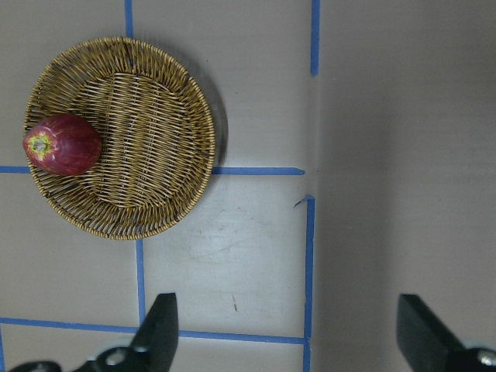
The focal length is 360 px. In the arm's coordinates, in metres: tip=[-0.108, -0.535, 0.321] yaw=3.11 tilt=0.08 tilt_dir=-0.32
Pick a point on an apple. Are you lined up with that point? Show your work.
Apple: pixel (63, 145)
Going straight down, the gripper lands at: (287, 170)
Gap right in the picture ≈ -0.256 m
Gap up in the picture ≈ 0.039 m
Picture right, in the arm's axes = (cos(yaw), sin(yaw)) = (cos(3.11), sin(3.11)) = (-1.000, 0.032)
Picture up, in the arm's axes = (-sin(yaw), cos(yaw)) = (-0.032, -1.000)
Move = gap right × picture right + gap up × picture up = -0.256 × (-1.000, 0.032) + 0.039 × (-0.032, -1.000) = (0.255, -0.047) m
New position = tip + move = (-0.108, -0.535) + (0.255, -0.047) = (0.147, -0.582) m
Length of the move = √(0.255² + (-0.047)²) = 0.259 m
Lined up (within 0.02 m)? 0.259 ≥ 0.02, so no
